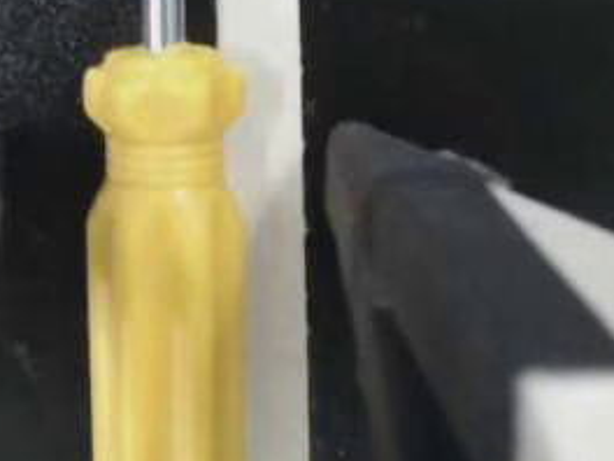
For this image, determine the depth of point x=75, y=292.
171 mm
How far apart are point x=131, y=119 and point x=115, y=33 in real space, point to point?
19 mm
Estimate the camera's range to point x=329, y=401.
175 mm
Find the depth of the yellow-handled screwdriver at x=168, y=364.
153 mm
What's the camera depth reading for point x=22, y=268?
170 mm
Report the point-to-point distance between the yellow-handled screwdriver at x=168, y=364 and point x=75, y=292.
23 mm
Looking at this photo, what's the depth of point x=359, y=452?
177 mm
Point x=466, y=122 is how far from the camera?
168 mm
